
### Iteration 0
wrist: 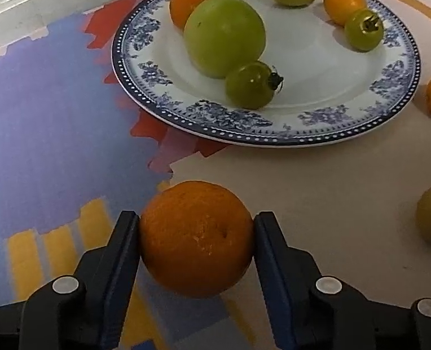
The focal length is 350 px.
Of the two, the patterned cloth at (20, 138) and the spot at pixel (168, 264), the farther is the patterned cloth at (20, 138).

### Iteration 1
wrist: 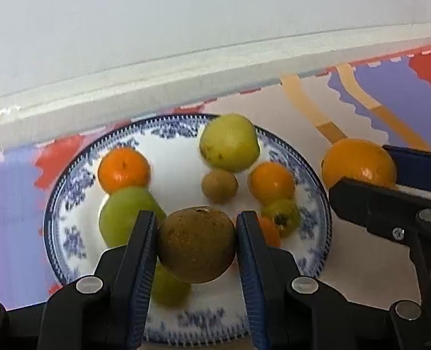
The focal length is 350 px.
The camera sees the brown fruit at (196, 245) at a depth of 0.105 m.
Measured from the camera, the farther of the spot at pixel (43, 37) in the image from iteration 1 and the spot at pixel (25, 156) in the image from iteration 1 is the spot at pixel (25, 156) in the image from iteration 1.
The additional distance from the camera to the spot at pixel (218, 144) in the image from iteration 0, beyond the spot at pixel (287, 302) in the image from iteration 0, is 0.101 m.
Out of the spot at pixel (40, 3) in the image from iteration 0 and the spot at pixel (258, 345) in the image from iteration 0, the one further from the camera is the spot at pixel (40, 3) in the image from iteration 0.
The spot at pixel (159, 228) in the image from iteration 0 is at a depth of 0.101 m.
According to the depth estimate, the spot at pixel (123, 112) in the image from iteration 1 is 0.319 m from the camera.
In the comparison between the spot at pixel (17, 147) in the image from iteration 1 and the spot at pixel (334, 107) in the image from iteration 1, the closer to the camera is the spot at pixel (17, 147) in the image from iteration 1.
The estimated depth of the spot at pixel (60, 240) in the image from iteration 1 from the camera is 0.227 m.
